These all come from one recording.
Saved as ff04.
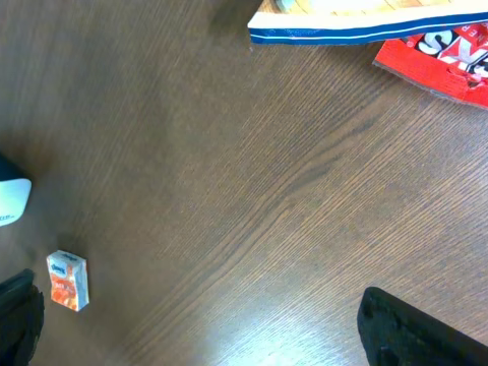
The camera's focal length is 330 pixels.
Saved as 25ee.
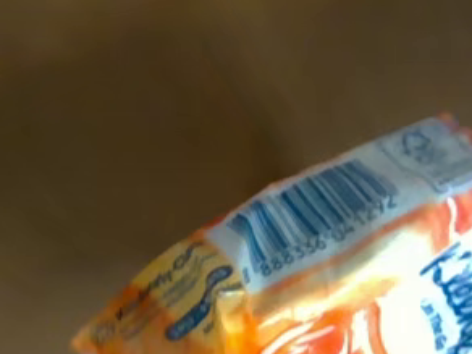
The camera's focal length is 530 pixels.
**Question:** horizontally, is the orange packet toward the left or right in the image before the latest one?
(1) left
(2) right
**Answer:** 1

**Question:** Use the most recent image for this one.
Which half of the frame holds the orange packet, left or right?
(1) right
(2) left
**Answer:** 1

